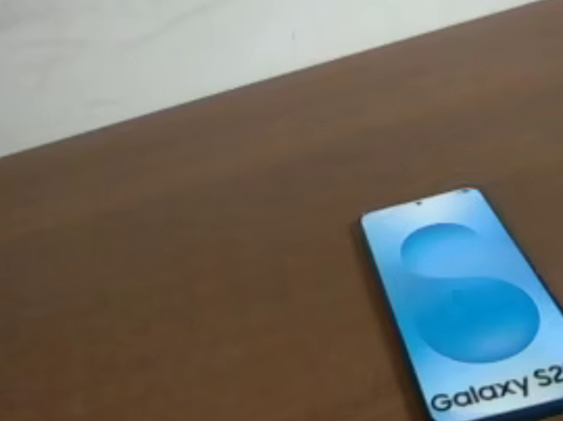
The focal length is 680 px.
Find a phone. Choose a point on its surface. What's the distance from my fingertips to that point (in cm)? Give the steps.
Where the fingertips would meet: at (261, 405), depth ≈ 9.5 cm
Phone: at (497, 349), depth ≈ 30.1 cm
Forward = object depth - fingertip depth = 30.1 - 9.5 = 20.6 cm
Right of the fingertips ≈ 10.3 cm
Down from the fingertips ≈ 4.8 cm
Distance = √(forward² + right² + down²) = √(20.6² + 10.3² + 4.8²) = 23.5 cm
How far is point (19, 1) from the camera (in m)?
0.56
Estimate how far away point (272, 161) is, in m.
0.51
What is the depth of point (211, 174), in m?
0.51
